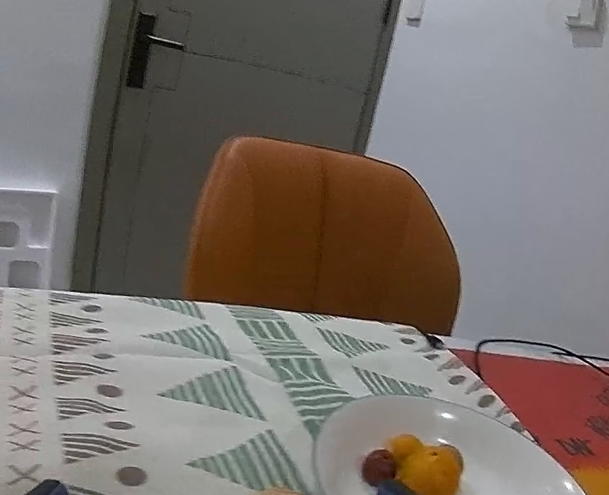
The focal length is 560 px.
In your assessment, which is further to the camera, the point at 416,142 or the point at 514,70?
the point at 416,142

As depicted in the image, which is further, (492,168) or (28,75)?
(28,75)

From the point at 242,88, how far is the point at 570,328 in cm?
116.2

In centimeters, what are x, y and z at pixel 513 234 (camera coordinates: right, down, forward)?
(48.2, -4.5, 123.4)

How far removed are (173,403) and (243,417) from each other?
5.1cm

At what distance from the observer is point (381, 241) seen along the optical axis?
0.922m

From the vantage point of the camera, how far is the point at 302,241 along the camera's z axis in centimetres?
86.7

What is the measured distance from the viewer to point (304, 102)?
5.814 feet

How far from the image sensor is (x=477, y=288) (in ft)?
4.343

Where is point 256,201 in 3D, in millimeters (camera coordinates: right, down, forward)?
(-67, -65, 798)

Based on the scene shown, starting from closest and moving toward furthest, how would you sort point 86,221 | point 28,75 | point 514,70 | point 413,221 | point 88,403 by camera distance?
point 88,403 → point 413,221 → point 514,70 → point 28,75 → point 86,221

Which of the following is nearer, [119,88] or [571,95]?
[571,95]

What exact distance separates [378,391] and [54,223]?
1.386 metres

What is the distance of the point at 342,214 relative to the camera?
0.905 m

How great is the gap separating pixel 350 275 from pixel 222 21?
1054 millimetres

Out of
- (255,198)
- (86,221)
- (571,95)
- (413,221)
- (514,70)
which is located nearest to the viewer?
(255,198)

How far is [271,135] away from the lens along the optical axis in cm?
176.7

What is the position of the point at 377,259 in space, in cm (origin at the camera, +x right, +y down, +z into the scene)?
(12.1, 1.8, 92.2)

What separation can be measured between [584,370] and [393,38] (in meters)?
1.370

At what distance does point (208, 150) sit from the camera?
1.708 meters

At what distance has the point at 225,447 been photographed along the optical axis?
0.349 m

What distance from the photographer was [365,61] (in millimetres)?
1797

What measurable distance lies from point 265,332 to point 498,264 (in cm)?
88.5
